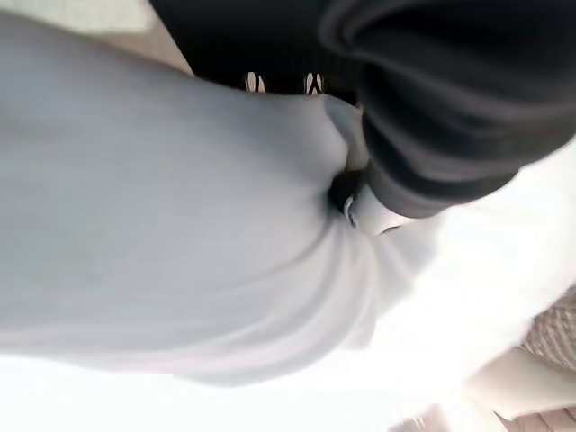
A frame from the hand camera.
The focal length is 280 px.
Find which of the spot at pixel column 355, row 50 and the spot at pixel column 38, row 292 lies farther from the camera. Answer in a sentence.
Given the spot at pixel column 355, row 50 and the spot at pixel column 38, row 292, the farther one from the lens is the spot at pixel column 38, row 292.
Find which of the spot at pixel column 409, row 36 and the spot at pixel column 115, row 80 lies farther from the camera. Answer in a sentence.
Given the spot at pixel column 409, row 36 and the spot at pixel column 115, row 80, the farther one from the lens is the spot at pixel column 115, row 80.
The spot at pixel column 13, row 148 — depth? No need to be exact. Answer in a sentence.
The spot at pixel column 13, row 148 sits 4 in from the camera.
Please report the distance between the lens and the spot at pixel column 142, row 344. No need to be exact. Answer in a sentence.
Relative to the camera, the spot at pixel column 142, row 344 sits at a depth of 4 in.
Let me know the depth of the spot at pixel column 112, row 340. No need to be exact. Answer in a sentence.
The distance from the camera to the spot at pixel column 112, row 340 is 4 in.
